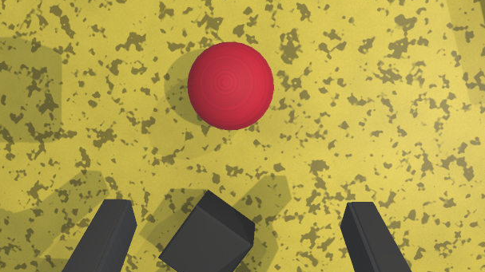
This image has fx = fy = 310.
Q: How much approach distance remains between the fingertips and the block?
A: About 7 mm, forward only.
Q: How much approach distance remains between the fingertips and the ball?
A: About 33 mm, forward only.
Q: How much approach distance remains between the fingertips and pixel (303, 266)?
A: About 20 mm, forward only.
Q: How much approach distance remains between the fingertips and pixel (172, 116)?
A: About 64 mm, forward only.
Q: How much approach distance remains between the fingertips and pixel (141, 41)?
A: About 84 mm, forward only.
